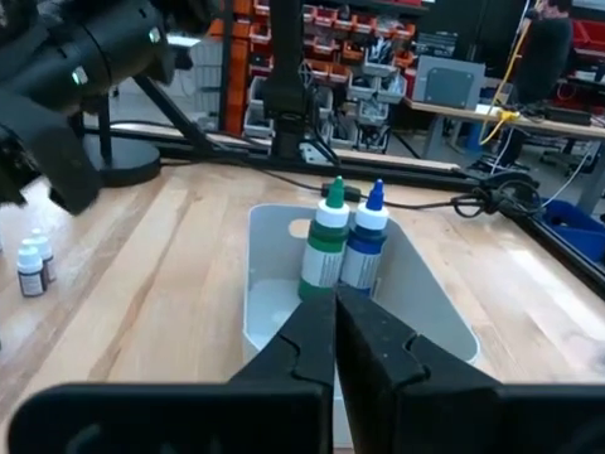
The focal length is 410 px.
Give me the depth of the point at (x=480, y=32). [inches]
About 145.2 inches.
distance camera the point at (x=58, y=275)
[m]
About 0.368 meters.
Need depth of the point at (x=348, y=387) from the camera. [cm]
About 8.8 centimeters.
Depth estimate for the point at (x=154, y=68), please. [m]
About 0.299 meters.
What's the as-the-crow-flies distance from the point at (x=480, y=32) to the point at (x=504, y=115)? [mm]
About 2028 millimeters.
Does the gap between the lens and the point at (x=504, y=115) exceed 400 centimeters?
No.
